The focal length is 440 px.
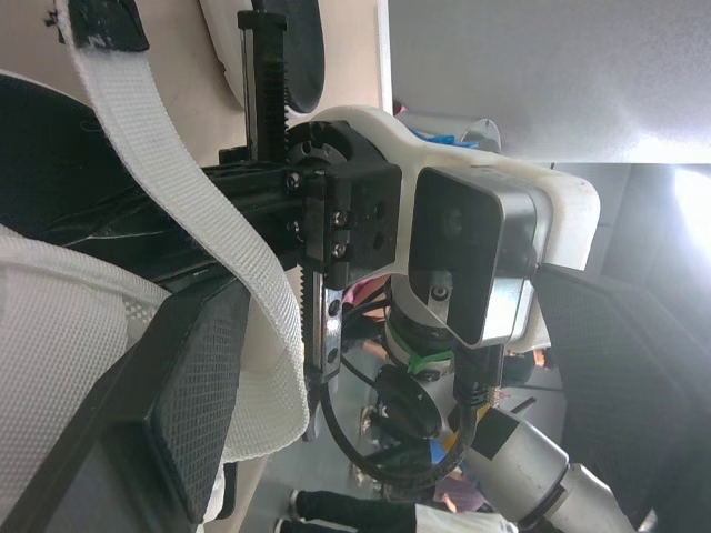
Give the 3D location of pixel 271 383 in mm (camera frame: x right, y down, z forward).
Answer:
(-21, 30, 106)

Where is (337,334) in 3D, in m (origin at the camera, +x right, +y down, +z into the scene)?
(-0.008, 0.026, 0.153)

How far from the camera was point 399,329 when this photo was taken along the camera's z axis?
0.925ft

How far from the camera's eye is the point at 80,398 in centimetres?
7.3

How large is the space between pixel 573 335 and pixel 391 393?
0.247 meters

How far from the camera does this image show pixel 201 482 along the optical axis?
0.225 feet

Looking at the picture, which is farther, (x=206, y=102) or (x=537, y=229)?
(x=206, y=102)

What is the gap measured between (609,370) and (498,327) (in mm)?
35

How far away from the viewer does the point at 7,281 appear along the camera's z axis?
0.069 metres

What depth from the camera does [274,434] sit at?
0.113 m

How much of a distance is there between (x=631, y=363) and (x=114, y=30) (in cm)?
10.2

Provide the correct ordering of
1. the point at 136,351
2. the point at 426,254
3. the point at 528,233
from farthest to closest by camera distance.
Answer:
the point at 426,254, the point at 528,233, the point at 136,351

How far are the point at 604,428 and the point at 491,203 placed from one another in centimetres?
5.0

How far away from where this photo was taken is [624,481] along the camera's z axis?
0.231 feet

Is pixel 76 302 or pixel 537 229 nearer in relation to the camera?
pixel 76 302

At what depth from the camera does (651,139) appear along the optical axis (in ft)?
3.537

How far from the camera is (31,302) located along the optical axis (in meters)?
0.071
